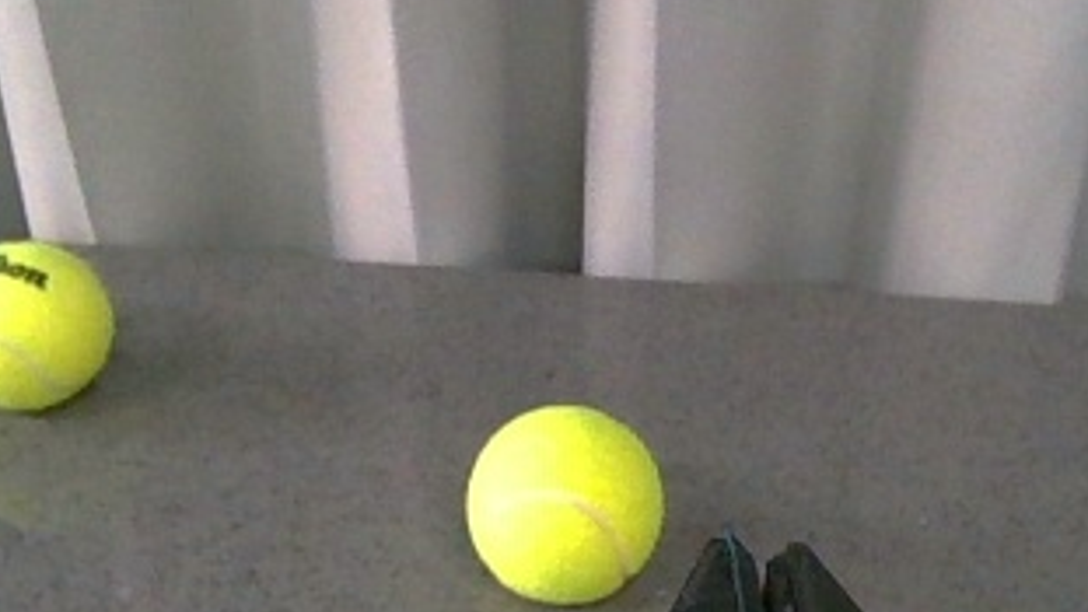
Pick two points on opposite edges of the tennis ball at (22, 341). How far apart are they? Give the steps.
Real span ≈ 6.7 cm
Opposite edges: (22, 243), (22, 410)
Apparent span = 410 − 243 = 167 px
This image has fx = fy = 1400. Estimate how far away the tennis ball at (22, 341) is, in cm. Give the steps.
Depth = focal length × real span ÷ apparent span = 1400 × 6.7 ÷ 167 = 56.2 cm
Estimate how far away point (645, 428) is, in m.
0.584
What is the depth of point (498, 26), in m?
0.643
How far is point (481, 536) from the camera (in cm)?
47.4
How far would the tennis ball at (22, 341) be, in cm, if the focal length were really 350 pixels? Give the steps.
Depth = focal length × real span ÷ apparent span = 350 × 6.7 ÷ 167 = 14.0 cm
